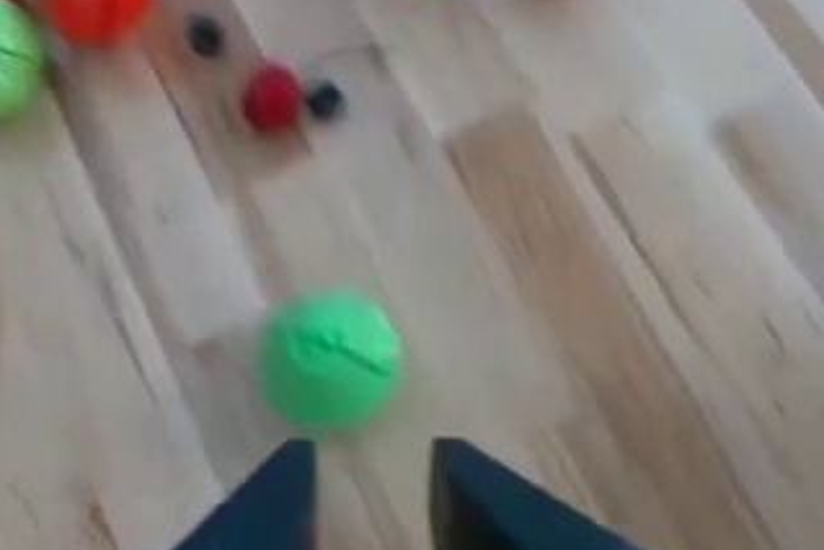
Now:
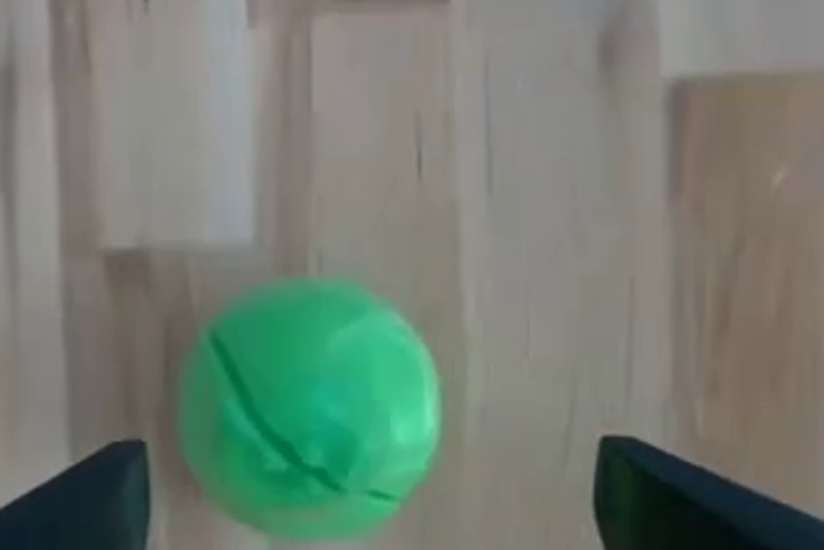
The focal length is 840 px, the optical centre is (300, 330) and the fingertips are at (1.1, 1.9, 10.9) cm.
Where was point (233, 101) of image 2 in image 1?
[227, 242]
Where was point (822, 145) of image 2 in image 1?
[529, 138]
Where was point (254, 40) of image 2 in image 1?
[224, 209]
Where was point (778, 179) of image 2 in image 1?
[516, 163]
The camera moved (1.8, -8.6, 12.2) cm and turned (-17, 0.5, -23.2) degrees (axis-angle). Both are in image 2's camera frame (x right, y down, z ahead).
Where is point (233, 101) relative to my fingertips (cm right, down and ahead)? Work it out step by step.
Same point in image 1: (227, 242)
Lens distortion: small
With the camera's turn undone = (227, 242) rotated by (17, -0.5, 23.2) degrees = (310, -45)
Shift in y = -45 − 101 = -146 px
Pixels from centre = -45 − 330 = -375 px
Depth = (focal length × move down − pixels from centre × move ahead) / shift = (840 × (-8.6) − (-375) × 12.2) / (-146) = (-7224 − (-4575)) / (-146) = -2649 / (-146) = 18.1 cm
Right of the camera = (x − centre x) × depth / focal length = (233 − 300) × 18.1 / 840 = -1.4 cm
Down from the camera = (y − centre y) × depth / focal length = (101 − 330) × 18.1 / 840 = -4.9 cm
From the fingertips = (right, down, depth) − fingertips = (-1.4, -4.9, 18.1) − (1.1, 1.9, 10.9) = (-2.5, -6.8, 7.2) cm
Between the fingers? no
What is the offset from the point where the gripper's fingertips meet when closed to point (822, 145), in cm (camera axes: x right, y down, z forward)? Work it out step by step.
Same point in image 1: (529, 138)
Lens distortion: small
With the camera's turn undone = (529, 138) rotated by (17, -0.5, 23.2) degrees = (660, -22)
Shift in y = -22 − 145 = -167 px
Pixels from centre = -22 − 330 = -352 px
Depth = (focal length × move down − pixels from centre × move ahead) / shift = (840 × (-8.6) − (-352) × 12.2) / (-167) = (-7224 − (-4294.4)) / (-167) = -2929.6 / (-167) = 17.5 cm
Right of the camera = (x − centre x) × depth / focal length = (822 − 300) × 17.5 / 840 = 10.9 cm
Down from the camera = (y − centre y) × depth / focal length = (145 − 330) × 17.5 / 840 = -3.9 cm
From the fingertips = (right, down, depth) − fingertips = (10.9, -3.9, 17.5) − (1.1, 1.9, 10.9) = (9.8, -5.8, 6.6) cm
Between the fingers? no
